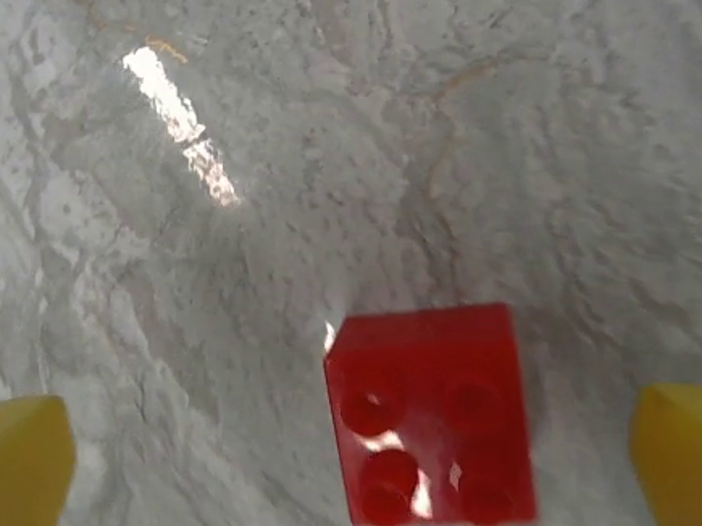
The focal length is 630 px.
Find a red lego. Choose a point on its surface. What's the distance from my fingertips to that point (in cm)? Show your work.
Where the fingertips would meet: at (351, 419), depth ~ 9.3 cm
Red lego: at (426, 399), depth ~ 10.2 cm
Forward = object depth - fingertip depth = 10.2 - 9.3 = 0.9 cm
Right of the fingertips ~ 1.2 cm
Down from the fingertips ~ 0.0 cm
Total distance = sqrt(forward**2 + right**2 + down**2) = sqrt(0.9**2 + 1.2**2 + 0.0**2) = 1.5 cm
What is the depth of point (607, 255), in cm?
11.2
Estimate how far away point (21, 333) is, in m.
0.14
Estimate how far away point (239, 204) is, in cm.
12.3
